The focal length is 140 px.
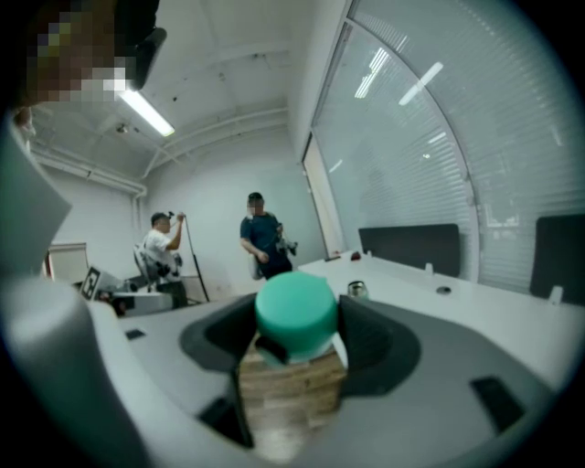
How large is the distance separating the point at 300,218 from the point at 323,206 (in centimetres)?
66.1

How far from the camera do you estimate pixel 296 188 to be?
8.173 feet

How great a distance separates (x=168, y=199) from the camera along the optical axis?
8.308 feet

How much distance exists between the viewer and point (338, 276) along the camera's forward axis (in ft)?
2.978

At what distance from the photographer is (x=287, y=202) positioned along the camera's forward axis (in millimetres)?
2475

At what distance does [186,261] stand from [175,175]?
207.3 centimetres

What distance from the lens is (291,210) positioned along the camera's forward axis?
2.479 m

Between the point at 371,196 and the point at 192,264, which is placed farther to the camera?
the point at 192,264

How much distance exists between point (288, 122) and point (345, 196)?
2.485 metres

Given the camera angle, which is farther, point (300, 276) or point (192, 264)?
point (192, 264)

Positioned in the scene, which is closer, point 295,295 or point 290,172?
point 295,295

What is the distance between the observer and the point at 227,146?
270.9 cm

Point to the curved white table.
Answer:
(474, 307)

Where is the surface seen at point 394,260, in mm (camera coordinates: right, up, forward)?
(677, -214, 799)

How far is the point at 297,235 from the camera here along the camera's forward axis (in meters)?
2.484

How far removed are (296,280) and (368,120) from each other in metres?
1.079

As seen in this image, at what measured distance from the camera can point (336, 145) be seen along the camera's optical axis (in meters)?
1.185

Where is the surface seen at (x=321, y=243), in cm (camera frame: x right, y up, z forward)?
(49.9, -26.3, 251.5)

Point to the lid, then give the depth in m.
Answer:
(295, 316), 0.075 m
